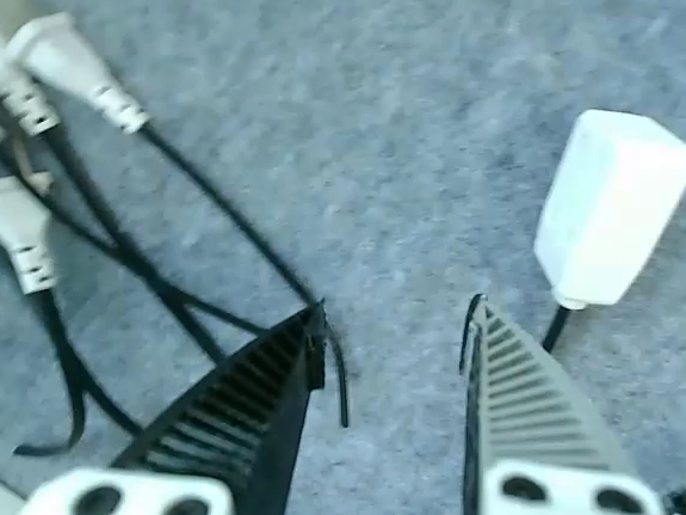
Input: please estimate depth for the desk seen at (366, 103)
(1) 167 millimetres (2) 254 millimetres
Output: (1)
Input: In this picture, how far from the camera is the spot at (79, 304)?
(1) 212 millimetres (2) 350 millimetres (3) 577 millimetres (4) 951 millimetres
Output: (1)
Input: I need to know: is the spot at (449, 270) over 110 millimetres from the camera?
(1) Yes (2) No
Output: (1)
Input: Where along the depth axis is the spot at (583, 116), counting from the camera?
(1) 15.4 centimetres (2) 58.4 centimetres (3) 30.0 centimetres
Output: (1)
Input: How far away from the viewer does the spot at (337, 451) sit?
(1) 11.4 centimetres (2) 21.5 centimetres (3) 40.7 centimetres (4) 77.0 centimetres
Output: (2)
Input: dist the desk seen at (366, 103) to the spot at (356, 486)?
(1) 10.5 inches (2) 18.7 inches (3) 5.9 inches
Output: (3)
